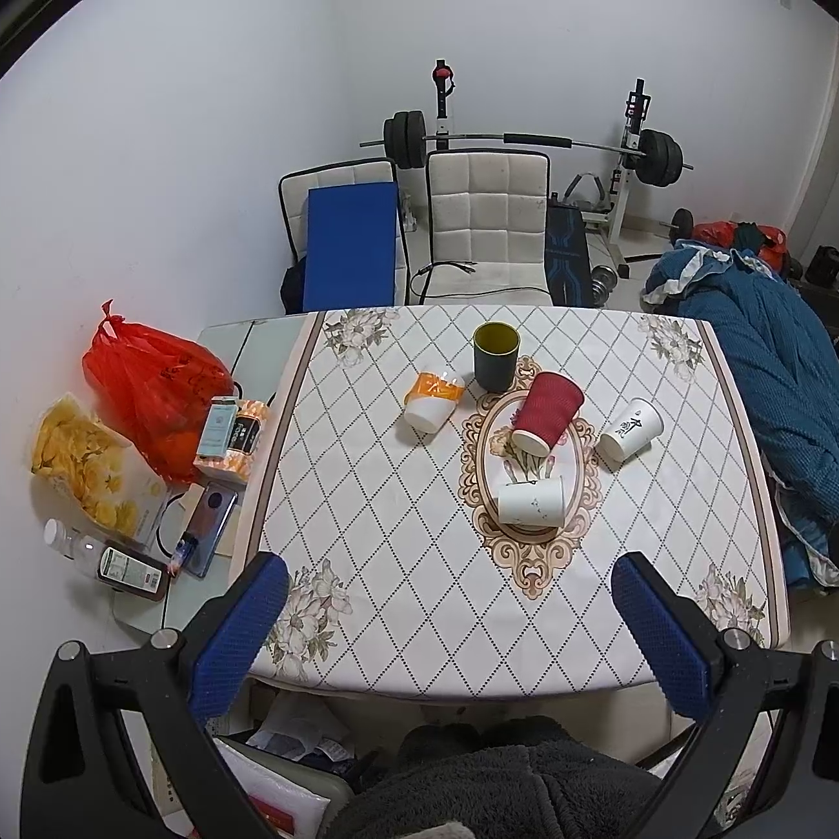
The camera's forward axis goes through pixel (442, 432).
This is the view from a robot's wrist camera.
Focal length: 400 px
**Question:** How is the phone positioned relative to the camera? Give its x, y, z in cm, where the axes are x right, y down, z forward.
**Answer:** (-38.4, 14.0, 55.1)

